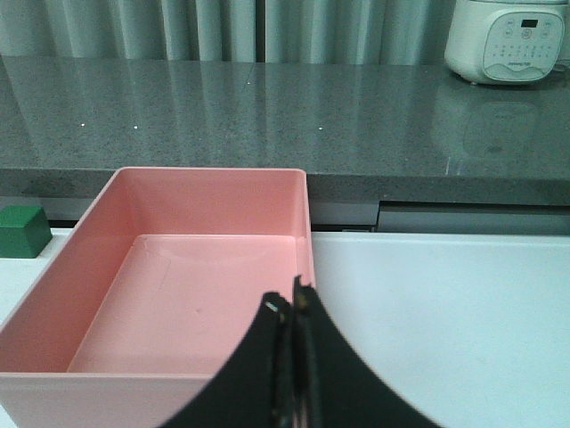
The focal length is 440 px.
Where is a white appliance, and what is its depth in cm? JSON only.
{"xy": [503, 42], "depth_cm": 88.0}
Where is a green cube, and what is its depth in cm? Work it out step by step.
Position in the image: (24, 227)
Endpoints: (25, 206), (25, 258)
Size in pixels = 258 - 206 = 52 px
Physical size: about 6.7 cm
Depth = focal length * physical size / size in pixels = 440 * 6.7 / 52 = 56.7 cm
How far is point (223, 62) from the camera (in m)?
1.109
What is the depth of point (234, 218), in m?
0.595
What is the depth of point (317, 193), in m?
0.601
